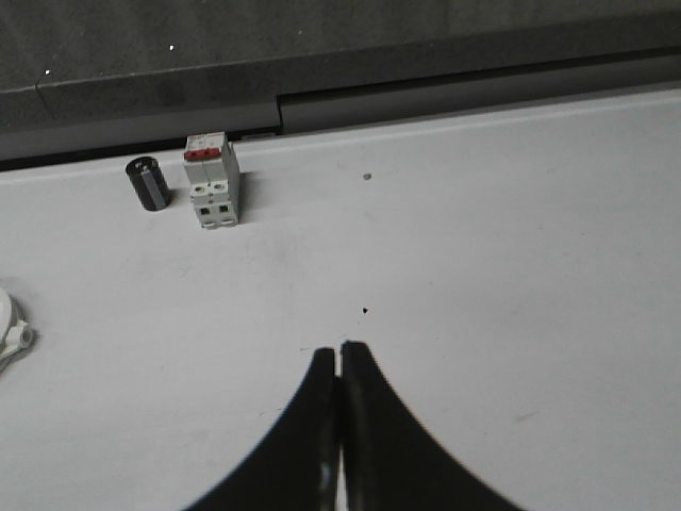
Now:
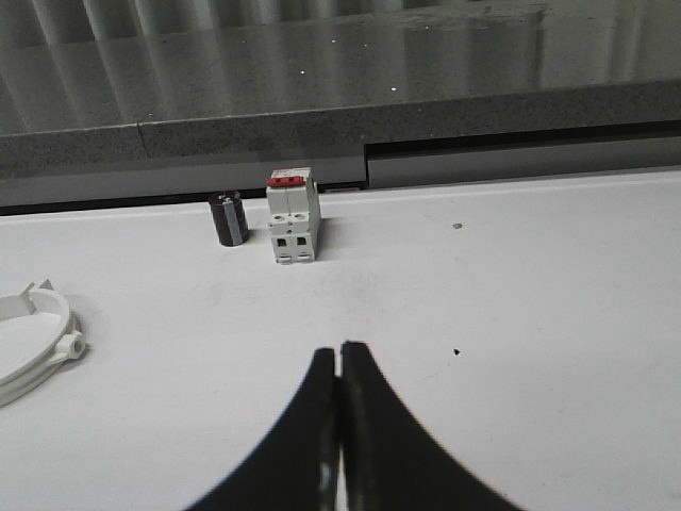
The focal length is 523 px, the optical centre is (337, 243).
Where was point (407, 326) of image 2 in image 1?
[324, 288]
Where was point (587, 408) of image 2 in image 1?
[465, 354]
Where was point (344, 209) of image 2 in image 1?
[261, 160]
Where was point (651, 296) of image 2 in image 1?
[524, 243]
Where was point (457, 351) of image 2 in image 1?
[365, 310]
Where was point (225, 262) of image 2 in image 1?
[151, 230]
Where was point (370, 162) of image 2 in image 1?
[284, 108]
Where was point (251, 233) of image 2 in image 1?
[173, 194]
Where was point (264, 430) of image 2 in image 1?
[209, 400]
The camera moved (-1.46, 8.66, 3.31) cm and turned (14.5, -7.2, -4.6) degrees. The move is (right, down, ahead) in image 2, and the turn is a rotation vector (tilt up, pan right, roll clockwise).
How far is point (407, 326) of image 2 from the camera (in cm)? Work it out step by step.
Match in image 1: (324, 288)
Lens distortion: small
With the camera's turn undone = (324, 288) rotated by (-14.5, 7.2, 4.6) degrees = (382, 429)
Parallax in y = 429 - 326 = 103 px
Pixels from centre = 429 - 243 = 186 px
Depth = (focal length * move down - pixels from centre * move ahead) / parallax = (523 * 8.66 - 186 * 3.31) / 103 = (4529.18 - 615.66) / 103 = 3913.52 / 103 = 38.0 cm
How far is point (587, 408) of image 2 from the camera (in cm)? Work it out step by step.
Match in image 1: (465, 354)
Lens distortion: small
With the camera's turn undone = (465, 354) rotated by (-14.5, 7.2, 4.6) degrees = (537, 527)
Parallax in y = 527 - 408 = 119 px
Pixels from centre = 527 - 243 = 284 px
Depth = (focal length * move down - pixels from centre * move ahead) / parallax = (523 * 8.66 - 284 * 3.31) / 119 = (4529.18 - 940.04) / 119 = 3589.14 / 119 = 30.2 cm
